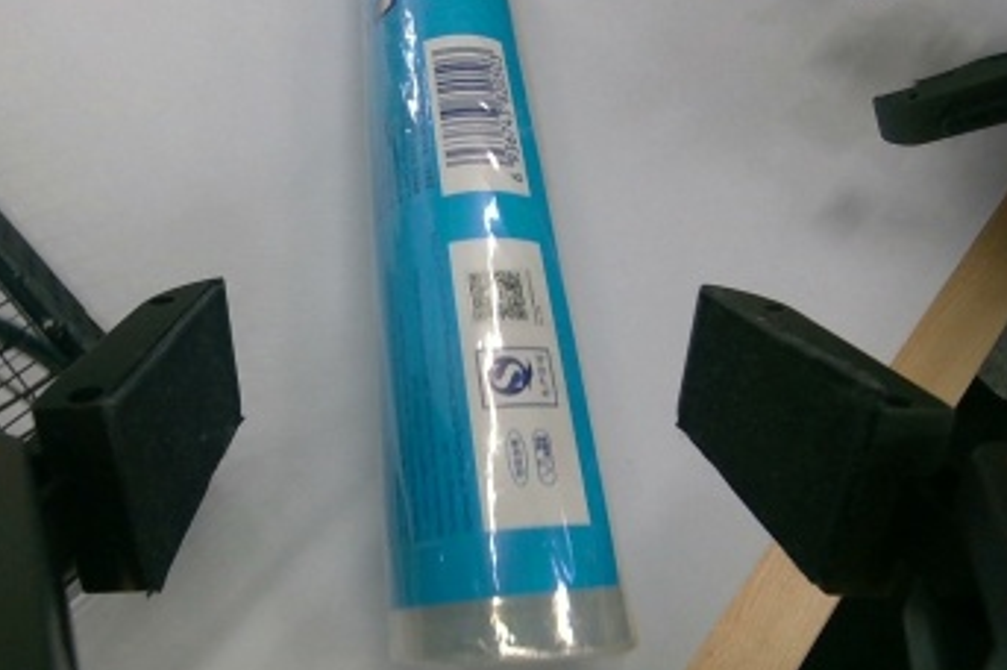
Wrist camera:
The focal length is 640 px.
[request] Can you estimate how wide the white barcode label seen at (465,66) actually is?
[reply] 2.4 cm
